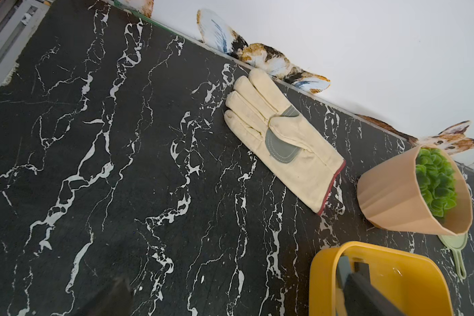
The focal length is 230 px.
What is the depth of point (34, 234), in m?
0.243
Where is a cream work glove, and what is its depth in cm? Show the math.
Position in the image: (264, 119)
Edge pixels: (234, 85), (329, 190)
Span in the image = sqrt((329 - 234)**2 + (190 - 85)**2) = 142 px
Physical span ~ 24.4 cm
Distance = focal length * physical span / span in the image = 230 * 24.4 / 142 = 39.5 cm
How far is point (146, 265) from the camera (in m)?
0.275
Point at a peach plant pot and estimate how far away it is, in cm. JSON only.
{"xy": [395, 208], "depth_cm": 36.4}
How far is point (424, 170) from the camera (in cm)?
34.9
